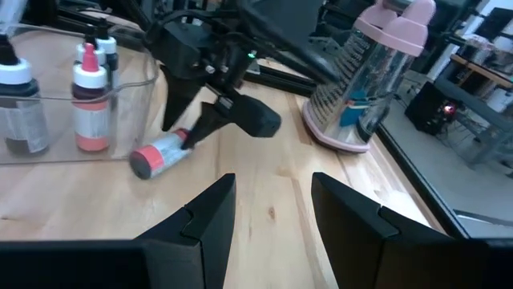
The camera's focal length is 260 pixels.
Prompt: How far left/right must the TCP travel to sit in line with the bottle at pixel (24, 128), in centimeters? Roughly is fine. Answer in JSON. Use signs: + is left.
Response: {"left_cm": 24}

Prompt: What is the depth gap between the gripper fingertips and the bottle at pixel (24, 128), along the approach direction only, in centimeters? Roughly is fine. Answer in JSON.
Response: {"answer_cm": 14}

